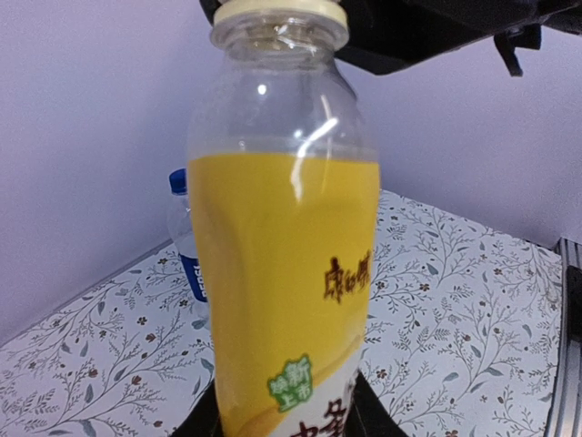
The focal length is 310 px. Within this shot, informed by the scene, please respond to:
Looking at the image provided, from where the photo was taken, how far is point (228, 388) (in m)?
0.05

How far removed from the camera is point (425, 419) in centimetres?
28.5

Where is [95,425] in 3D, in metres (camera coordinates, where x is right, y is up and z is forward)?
(-0.244, -0.267, 0.278)

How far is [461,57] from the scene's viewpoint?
53.0 centimetres

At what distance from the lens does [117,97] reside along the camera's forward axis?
452 millimetres

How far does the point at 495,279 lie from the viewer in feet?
1.52

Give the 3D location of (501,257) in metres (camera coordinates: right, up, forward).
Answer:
(0.420, -0.084, 0.508)

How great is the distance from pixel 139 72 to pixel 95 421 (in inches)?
21.54

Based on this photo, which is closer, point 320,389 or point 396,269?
point 320,389

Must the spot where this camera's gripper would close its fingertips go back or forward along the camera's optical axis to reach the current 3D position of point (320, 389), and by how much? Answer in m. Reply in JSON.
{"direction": "back", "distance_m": 0.044}

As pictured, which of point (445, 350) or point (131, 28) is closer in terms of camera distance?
point (445, 350)

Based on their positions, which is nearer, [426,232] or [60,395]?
[60,395]

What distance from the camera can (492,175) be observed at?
1.969 feet

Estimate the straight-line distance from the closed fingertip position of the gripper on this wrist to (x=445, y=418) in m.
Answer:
0.32

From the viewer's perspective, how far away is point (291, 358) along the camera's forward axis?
0.156 feet

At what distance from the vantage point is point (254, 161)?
0.05 metres

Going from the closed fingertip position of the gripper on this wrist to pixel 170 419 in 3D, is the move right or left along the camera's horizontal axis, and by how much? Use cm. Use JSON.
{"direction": "left", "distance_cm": 14.2}

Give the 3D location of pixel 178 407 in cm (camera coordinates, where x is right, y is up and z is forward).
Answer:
(-13.4, -23.7, 31.5)

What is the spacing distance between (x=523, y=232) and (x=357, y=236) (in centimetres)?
77.3

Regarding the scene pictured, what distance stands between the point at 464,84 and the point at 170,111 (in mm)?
611

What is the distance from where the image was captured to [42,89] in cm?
34.6

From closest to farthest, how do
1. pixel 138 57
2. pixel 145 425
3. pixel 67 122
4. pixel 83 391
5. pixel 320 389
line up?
pixel 320 389, pixel 145 425, pixel 83 391, pixel 67 122, pixel 138 57

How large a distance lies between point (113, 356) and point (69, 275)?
0.664 feet

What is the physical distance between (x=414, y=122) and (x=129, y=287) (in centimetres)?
70.6

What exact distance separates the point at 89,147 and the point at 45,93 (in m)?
0.12

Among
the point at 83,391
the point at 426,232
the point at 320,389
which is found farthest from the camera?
the point at 426,232

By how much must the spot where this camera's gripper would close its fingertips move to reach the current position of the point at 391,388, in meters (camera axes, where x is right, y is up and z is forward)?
(0.127, -0.162, 0.234)
